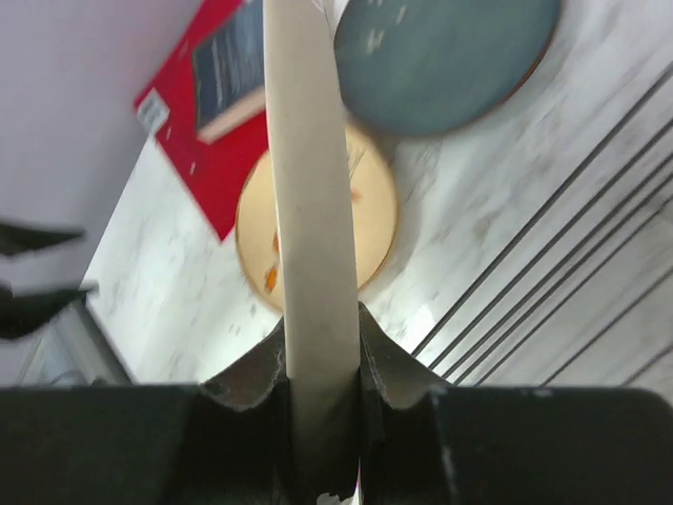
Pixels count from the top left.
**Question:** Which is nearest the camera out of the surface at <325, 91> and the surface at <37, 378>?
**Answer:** surface at <325, 91>

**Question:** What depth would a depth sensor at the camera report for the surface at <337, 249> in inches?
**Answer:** 3.3

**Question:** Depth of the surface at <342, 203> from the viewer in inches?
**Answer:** 3.3

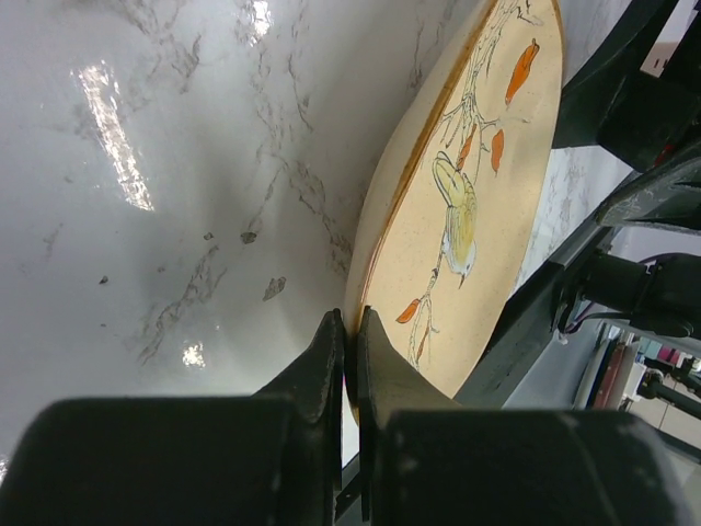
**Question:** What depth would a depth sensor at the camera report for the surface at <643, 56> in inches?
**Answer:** 9.9

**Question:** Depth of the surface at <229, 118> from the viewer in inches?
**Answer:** 4.8

